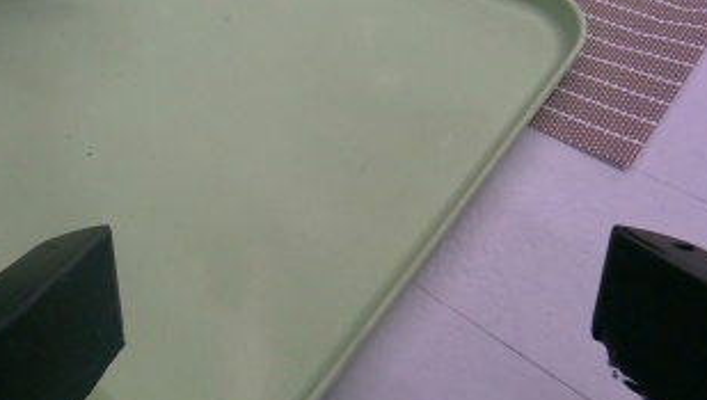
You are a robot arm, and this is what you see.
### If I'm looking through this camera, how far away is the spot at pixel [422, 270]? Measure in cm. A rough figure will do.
19 centimeters

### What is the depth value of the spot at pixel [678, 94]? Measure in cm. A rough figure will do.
23 centimeters

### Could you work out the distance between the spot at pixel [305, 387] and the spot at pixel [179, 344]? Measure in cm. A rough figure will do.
5 centimeters

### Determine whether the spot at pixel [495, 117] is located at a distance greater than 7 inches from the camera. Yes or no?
Yes

